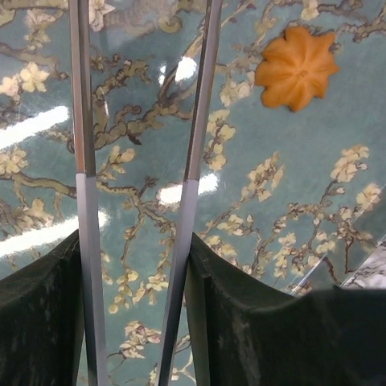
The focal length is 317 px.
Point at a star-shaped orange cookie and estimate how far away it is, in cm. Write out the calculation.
Position in the image: (297, 68)
Edges: (261, 62), (331, 75)
Apparent size = sqrt((331 - 261)^2 + (75 - 62)^2) = 71 px
True size: about 4.0 cm
Depth = focal length * true size / apparent size = 317 * 4.0 / 71 = 17.9 cm
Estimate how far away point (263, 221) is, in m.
0.206
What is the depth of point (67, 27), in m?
0.159
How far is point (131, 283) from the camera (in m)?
0.220
